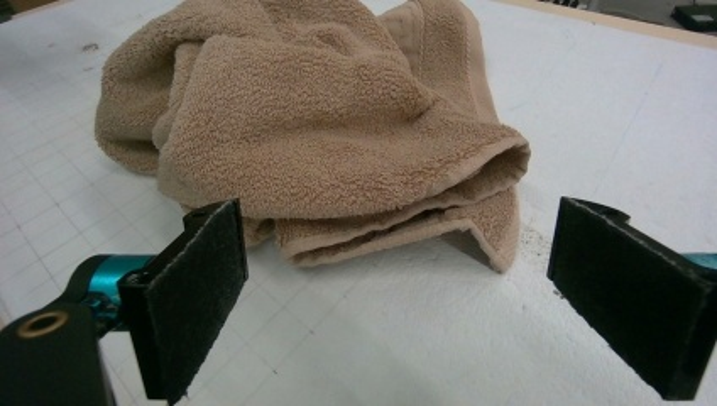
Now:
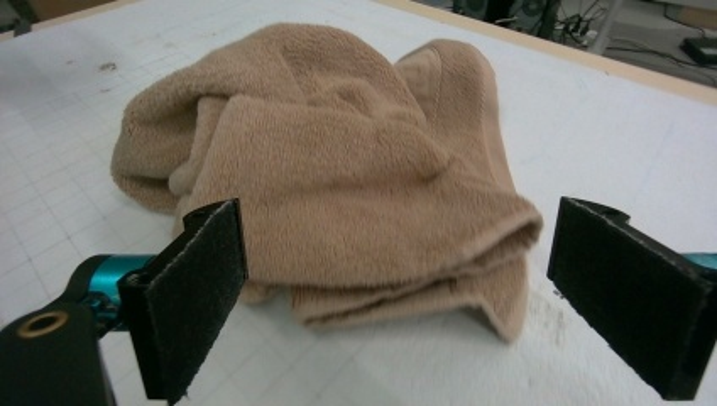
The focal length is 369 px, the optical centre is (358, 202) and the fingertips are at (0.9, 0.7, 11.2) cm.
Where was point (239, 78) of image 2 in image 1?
[214, 20]
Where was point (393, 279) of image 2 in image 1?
[379, 206]
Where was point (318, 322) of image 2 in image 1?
[308, 259]
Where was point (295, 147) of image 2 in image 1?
[274, 83]
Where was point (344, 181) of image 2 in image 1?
[326, 118]
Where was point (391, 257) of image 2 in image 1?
[376, 185]
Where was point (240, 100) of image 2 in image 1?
[217, 39]
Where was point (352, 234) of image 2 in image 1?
[336, 166]
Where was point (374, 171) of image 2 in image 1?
[356, 107]
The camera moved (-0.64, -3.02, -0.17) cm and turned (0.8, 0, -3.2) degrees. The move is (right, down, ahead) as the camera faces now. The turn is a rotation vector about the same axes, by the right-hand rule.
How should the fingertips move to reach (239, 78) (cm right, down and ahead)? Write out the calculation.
Match in image 1: (214, 20)
Lens distortion: small
Without the rotation = (214, 20) rotated by (-0.8, 0, 3.2) degrees = (225, 19)
Parallax in y = 19 - 78 = -59 px
Pixels from centre = 19 - 202 = -183 px
Depth = (focal length × move down - pixels from centre × move ahead) / parallax = (369 × (-3.02) - (-183) × (-0.17)) / (-59) = (-1114.38 - 31.11) / (-59) = -1145.49 / (-59) = 19.4 cm
Right of the camera = (x - centre x) × depth / focal length = (239 - 358) × 19.4 / 369 = -6.3 cm
Down from the camera = (y - centre y) × depth / focal length = (78 - 202) × 19.4 / 369 = -6.5 cm
From the fingertips = (right, down, depth) - fingertips = (-6.3, -6.5, 19.4) - (0.9, 0.7, 11.2) = (-7.2, -7.2, 8.2) cm
Would closing now pinch that exact spot? no
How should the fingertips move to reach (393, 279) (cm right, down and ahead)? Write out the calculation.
Match in image 1: (379, 206)
Lens distortion: small
Without the rotation = (379, 206) rotated by (-0.8, 0, 3.2) degrees = (379, 212)
Parallax in y = 212 - 279 = -67 px
Pixels from centre = 212 - 202 = 10 px
Depth = (focal length × move down - pixels from centre × move ahead) / parallax = (369 × (-3.02) - 10 × (-0.17)) / (-67) = (-1114.38 - (-1.7)) / (-67) = -1112.68 / (-67) = 16.6 cm
Right of the camera = (x - centre x) × depth / focal length = (393 - 358) × 16.6 / 369 = 1.6 cm
Down from the camera = (y - centre y) × depth / focal length = (279 - 202) × 16.6 / 369 = 3.5 cm
From the fingertips = (right, down, depth) - fingertips = (1.6, 3.5, 16.6) - (0.9, 0.7, 11.2) = (0.7, 2.8, 5.4) cm
Would closing now pinch that exact spot? no
